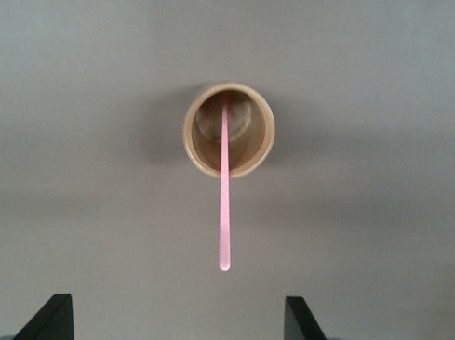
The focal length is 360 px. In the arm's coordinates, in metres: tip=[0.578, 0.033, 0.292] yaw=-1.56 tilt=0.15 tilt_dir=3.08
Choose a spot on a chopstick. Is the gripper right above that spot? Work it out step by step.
Chopstick: at (224, 200)
Going straight down, the gripper lands at: (197, 160)
Offset right in the picture ≈ 0.026 m
Offset up in the picture ≈ 0.001 m
Picture right, in the arm's axes = (cos(yaw), sin(yaw)) = (cos(-1.56), sin(-1.56)) = (0.011, -1.000)
Picture up, in the arm's axes = (-sin(yaw), cos(yaw)) = (1.000, 0.011)
Move = offset right × picture right + offset up × picture up = 0.026 × (0.011, -1.000) + 0.001 × (1.000, 0.011) = (0.001, -0.026) m
New position = tip + move = (0.578, 0.033) + (0.001, -0.026) = (0.579, 0.007) m
Distance to move = √(0.001² + (-0.026)²) = 0.026 m
Lined up (within 0.02 m)? 0.026 ≥ 0.02, so no
